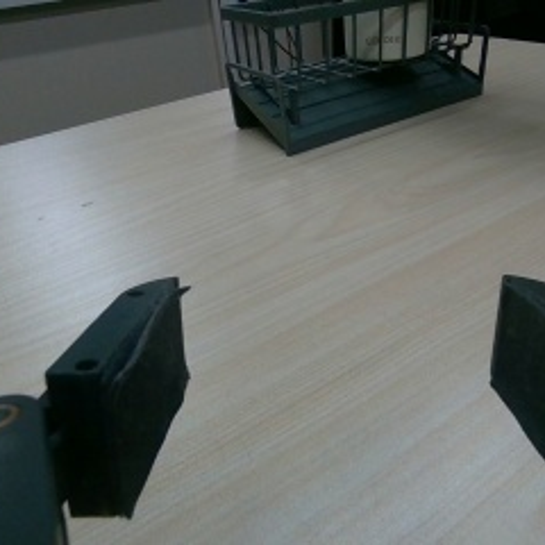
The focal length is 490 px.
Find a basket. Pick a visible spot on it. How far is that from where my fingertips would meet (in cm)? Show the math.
Where the fingertips would meet: pixel (344, 305), depth ~ 11.4 cm
Basket: pixel (355, 78), depth ~ 47.4 cm
Forward = object depth - fingertip depth = 47.4 - 11.4 = 36.0 cm
Right of the fingertips ~ 4.2 cm
Down from the fingertips ~ -19.5 cm
Distance = sqrt(forward**2 + right**2 + down**2) = sqrt(36.0**2 + 4.2**2 + (-19.5)**2) = 41.2 cm
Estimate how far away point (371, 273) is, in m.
0.264
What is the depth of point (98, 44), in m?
1.466
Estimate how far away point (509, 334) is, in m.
0.095
